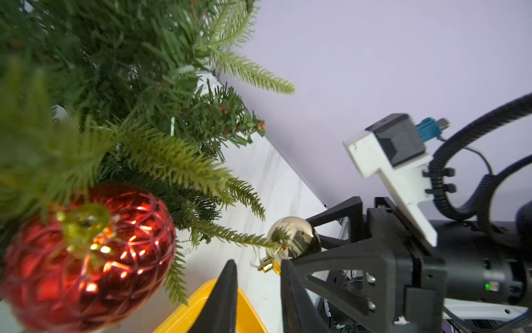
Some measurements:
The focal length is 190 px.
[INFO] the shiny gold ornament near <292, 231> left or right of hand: Right.
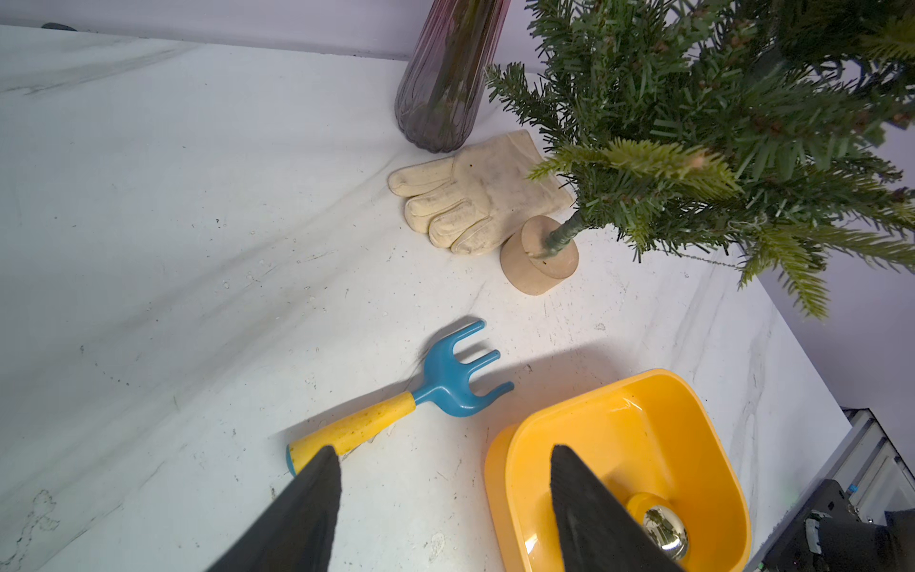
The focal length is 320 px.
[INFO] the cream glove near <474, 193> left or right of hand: Right.
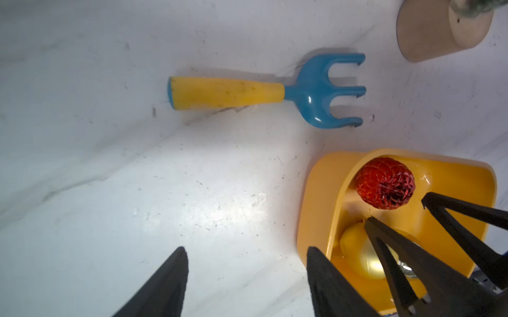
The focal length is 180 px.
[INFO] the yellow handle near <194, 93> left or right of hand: Left.
